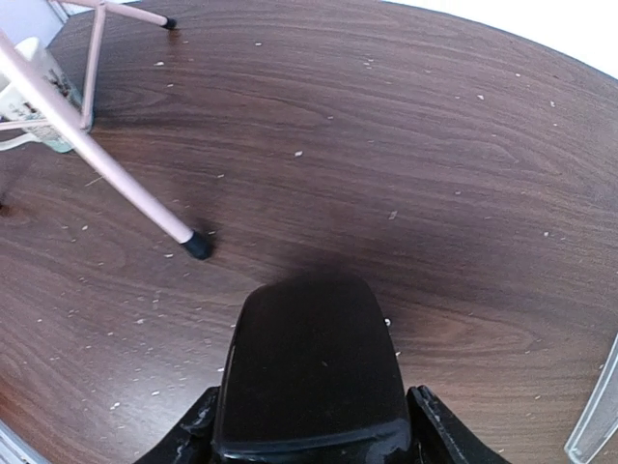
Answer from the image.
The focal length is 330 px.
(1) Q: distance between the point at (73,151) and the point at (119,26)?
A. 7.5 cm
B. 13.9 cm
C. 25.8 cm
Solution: C.
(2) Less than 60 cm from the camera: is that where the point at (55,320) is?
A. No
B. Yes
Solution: B.
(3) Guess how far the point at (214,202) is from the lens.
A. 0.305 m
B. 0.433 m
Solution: A.
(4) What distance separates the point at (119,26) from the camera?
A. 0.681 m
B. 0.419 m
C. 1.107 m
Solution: B.
